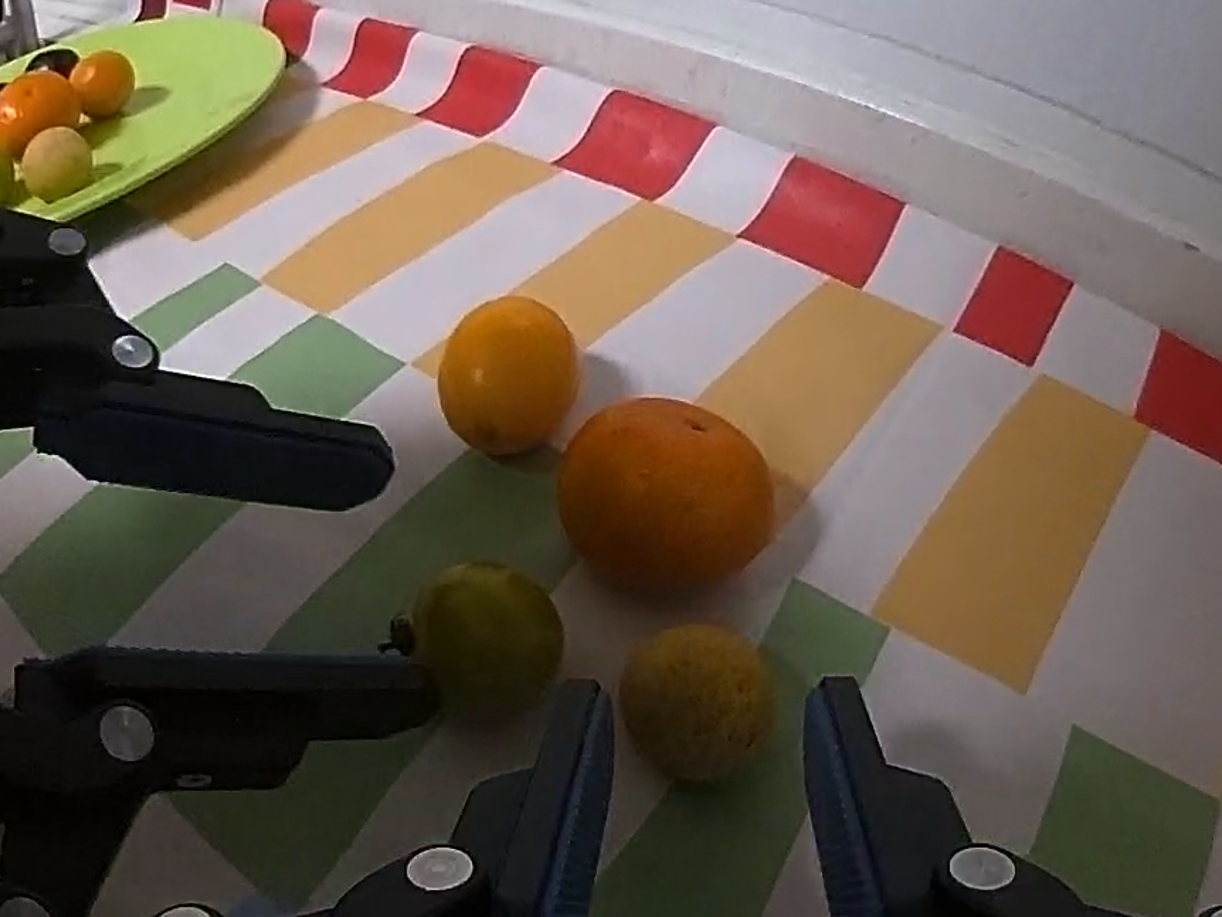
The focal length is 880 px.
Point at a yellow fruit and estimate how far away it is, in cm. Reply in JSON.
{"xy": [698, 686], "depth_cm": 14.0}
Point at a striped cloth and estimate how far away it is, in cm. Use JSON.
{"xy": [1194, 655], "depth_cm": 18.1}
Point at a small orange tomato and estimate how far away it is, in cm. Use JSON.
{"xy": [99, 80], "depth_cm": 27.3}
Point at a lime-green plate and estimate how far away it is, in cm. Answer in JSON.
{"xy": [202, 72], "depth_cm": 30.9}
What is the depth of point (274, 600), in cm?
16.1
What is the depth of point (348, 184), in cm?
27.0
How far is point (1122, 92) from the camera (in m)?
0.231
